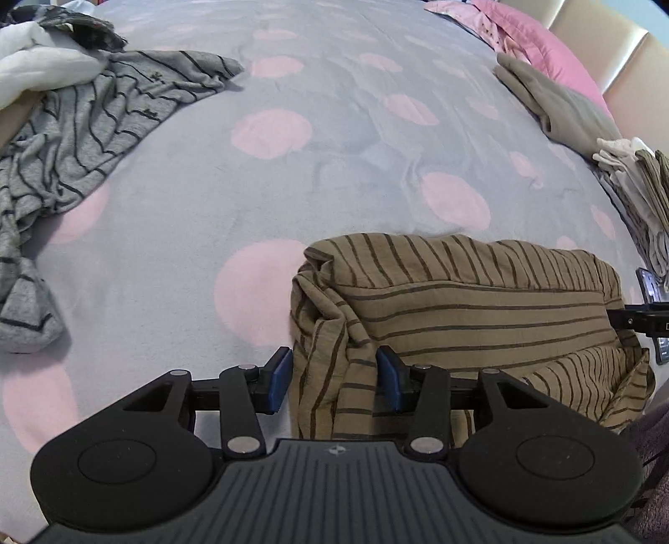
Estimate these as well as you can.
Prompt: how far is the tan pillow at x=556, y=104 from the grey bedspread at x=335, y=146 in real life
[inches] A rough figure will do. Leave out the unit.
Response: 20

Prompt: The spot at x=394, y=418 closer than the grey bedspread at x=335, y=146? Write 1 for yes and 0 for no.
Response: 1

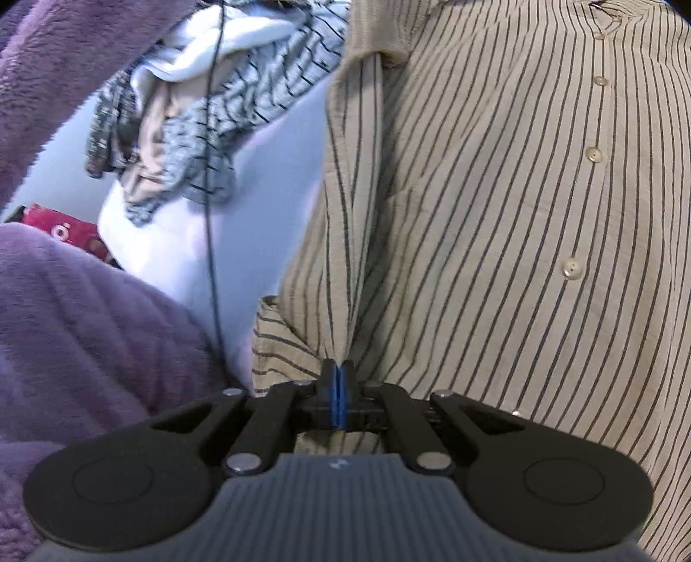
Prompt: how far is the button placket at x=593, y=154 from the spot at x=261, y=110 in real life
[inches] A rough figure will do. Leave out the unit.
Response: 13

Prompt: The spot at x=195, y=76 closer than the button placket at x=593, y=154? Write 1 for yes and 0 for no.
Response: 0

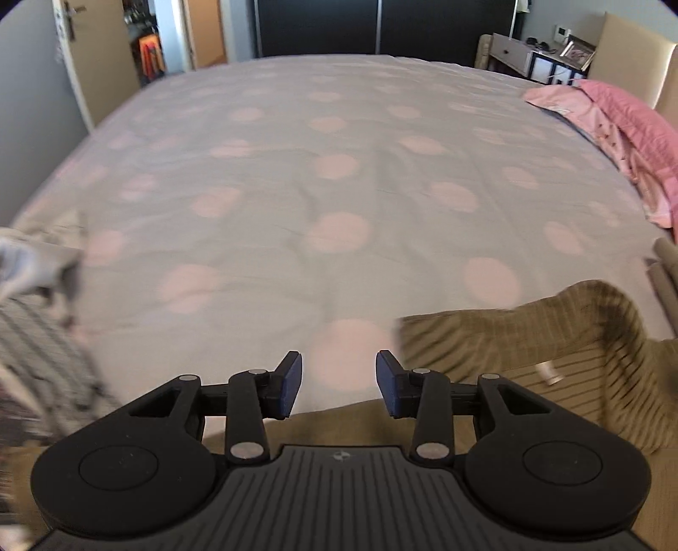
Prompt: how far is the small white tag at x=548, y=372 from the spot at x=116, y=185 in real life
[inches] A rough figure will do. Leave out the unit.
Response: 25

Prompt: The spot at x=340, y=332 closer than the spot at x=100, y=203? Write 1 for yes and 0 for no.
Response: 1

